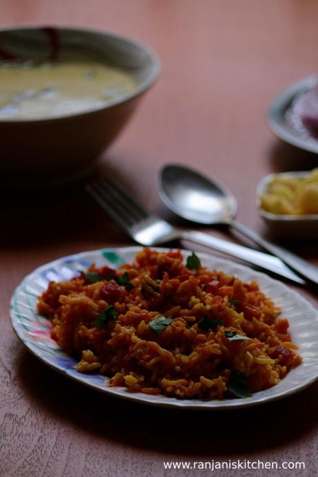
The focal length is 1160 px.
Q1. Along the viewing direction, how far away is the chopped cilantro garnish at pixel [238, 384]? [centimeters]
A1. 62.2 cm

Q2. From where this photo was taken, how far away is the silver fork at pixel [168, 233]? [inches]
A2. 31.6 in

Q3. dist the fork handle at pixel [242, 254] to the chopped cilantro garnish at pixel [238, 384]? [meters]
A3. 0.165 m

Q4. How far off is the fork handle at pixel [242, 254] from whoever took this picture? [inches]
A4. 30.4 in

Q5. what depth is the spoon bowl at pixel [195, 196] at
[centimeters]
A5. 85.0 cm

